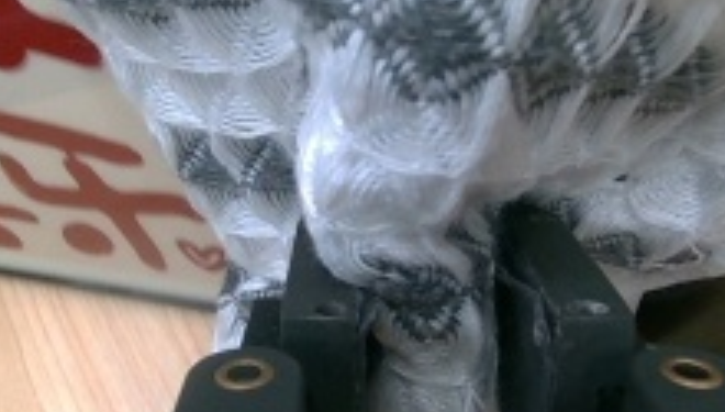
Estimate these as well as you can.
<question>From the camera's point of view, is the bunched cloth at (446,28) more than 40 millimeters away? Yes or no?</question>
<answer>Yes</answer>
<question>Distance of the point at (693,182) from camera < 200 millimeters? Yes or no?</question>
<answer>Yes</answer>
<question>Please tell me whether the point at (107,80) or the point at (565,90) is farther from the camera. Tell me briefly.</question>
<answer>The farther one is the point at (107,80).</answer>
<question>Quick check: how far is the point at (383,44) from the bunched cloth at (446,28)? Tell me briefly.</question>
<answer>Close to 6 millimeters.</answer>
